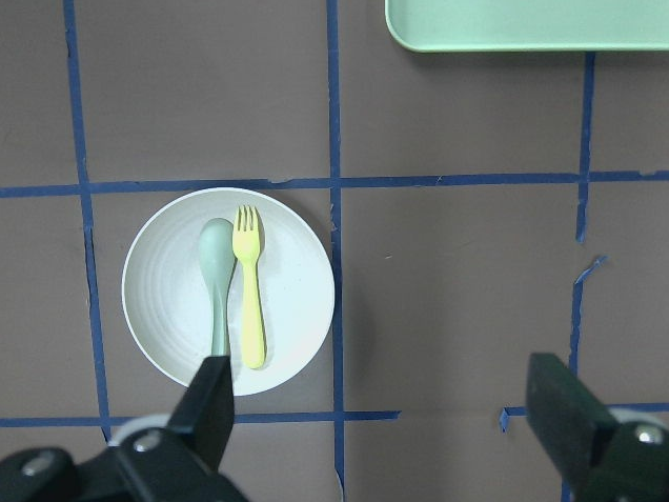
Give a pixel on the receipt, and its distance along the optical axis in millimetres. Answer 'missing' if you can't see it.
missing
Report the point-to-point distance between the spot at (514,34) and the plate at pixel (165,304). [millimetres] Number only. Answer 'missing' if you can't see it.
416
